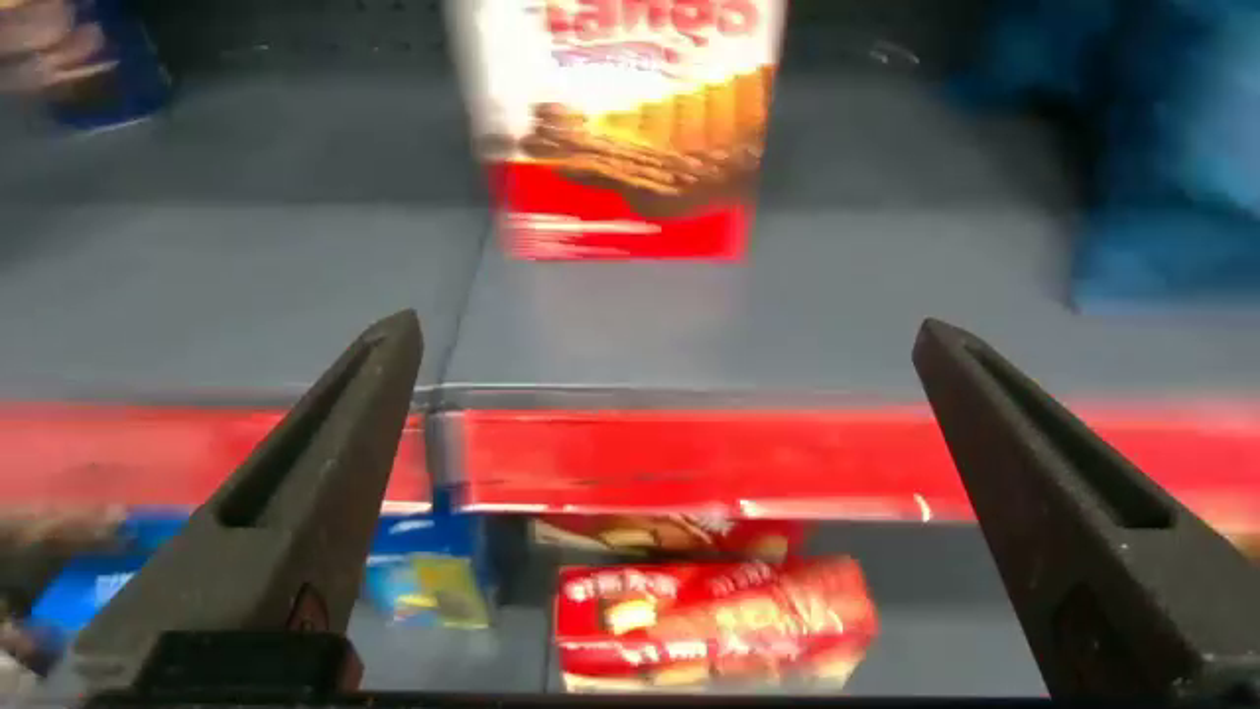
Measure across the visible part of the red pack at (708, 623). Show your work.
Physical span ≈ 24.0 cm
Opposite edges: (555, 626), (876, 620)
Span in pixels = sqrt((876 - 555)^2 + (626 - 620)^2) = 321 px
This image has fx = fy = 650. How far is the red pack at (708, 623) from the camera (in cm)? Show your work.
Distance = focal length * physical span / span in pixels = 650 * 24.0 / 321 = 48.6 cm
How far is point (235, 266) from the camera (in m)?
0.282
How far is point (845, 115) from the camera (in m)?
0.403
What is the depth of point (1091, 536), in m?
0.076
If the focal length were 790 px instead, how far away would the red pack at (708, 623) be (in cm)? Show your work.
Distance = focal length * physical span / span in pixels = 790 * 24.0 / 321 = 59.1 cm
